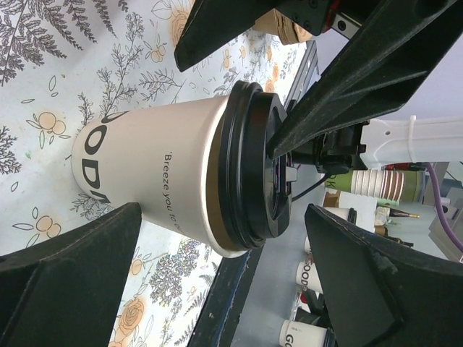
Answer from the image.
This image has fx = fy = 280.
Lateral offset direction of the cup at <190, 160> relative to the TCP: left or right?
left
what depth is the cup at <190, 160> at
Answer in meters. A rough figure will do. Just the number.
0.12
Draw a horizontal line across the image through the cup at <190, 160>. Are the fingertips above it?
no
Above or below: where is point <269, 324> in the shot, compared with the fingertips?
below
